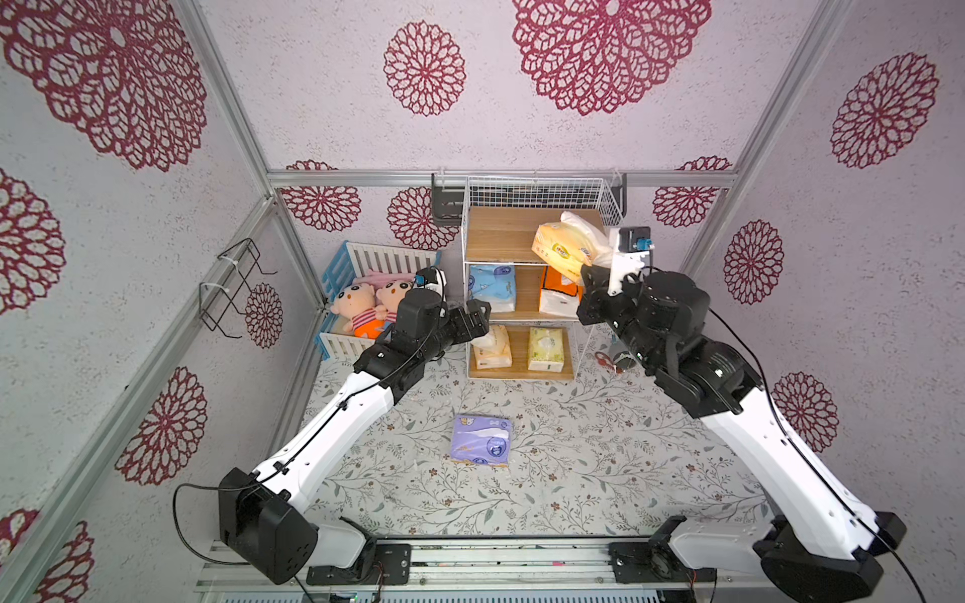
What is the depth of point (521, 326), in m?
1.163
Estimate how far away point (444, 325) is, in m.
0.654
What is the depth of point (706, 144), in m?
0.914
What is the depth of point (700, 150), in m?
0.923
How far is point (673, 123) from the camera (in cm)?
87.3
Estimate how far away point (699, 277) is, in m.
1.168
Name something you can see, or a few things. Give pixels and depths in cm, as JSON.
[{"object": "yellow tissue pack", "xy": [571, 243], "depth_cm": 61.3}, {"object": "orange tissue pack", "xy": [554, 300], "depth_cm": 80.7}, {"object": "blue white toy crib", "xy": [370, 258], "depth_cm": 112.0}, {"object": "white wire three-tier shelf", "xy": [532, 243], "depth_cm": 67.8}, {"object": "green tissue pack bottom shelf", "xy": [546, 345], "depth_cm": 103.2}, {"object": "beige tissue pack bottom shelf", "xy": [492, 350], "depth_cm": 103.1}]
